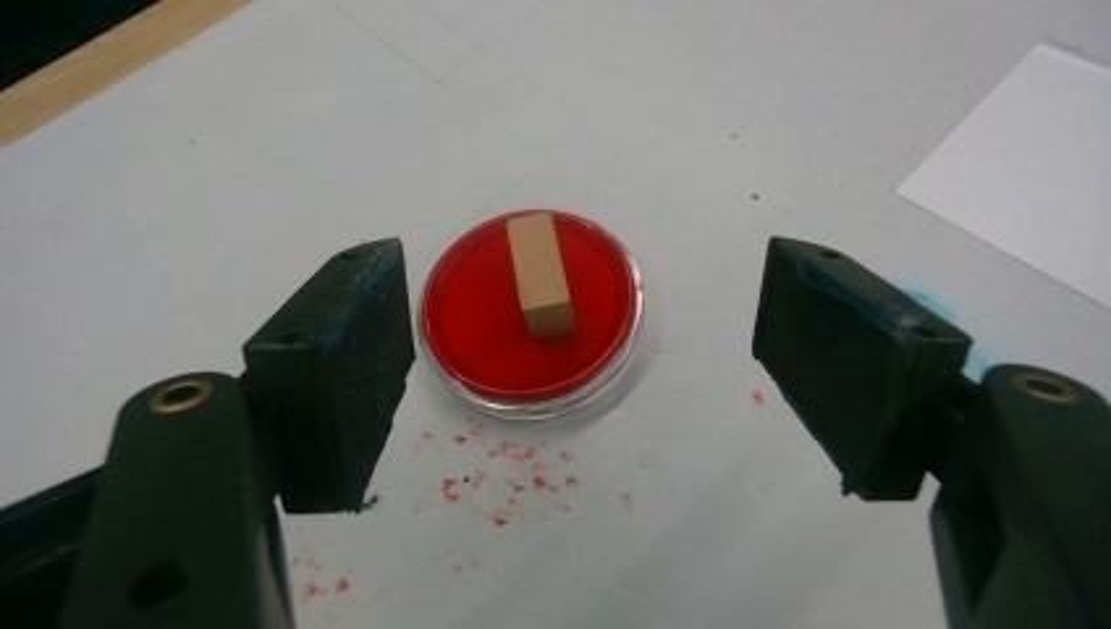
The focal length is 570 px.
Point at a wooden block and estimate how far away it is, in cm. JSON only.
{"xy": [533, 242], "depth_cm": 18.4}
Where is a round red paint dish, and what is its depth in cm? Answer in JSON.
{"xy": [525, 378], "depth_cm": 18.7}
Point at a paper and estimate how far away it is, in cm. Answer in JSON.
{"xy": [1012, 179], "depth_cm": 21.2}
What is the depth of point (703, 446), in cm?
18.3
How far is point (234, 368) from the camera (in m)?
0.221
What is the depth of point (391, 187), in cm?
25.6
